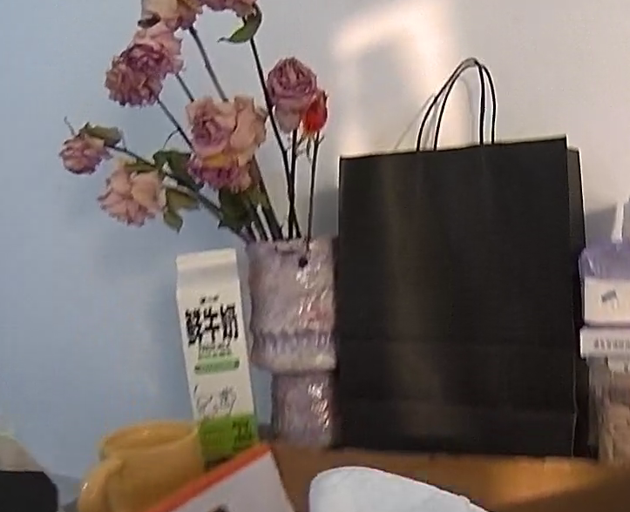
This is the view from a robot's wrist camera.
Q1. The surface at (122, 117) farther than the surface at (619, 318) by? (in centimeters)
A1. Around 50.1 centimetres, I think.

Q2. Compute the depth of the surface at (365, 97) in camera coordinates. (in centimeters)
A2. Maybe 79.9 centimetres.

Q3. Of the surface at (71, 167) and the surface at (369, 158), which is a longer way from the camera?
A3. The farther one is the surface at (71, 167).

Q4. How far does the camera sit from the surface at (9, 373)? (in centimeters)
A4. Estimated at 123.0 centimetres.

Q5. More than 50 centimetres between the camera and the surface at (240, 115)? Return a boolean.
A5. True

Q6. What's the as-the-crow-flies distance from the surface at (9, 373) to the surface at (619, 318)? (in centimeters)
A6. They're about 116.1 centimetres apart.

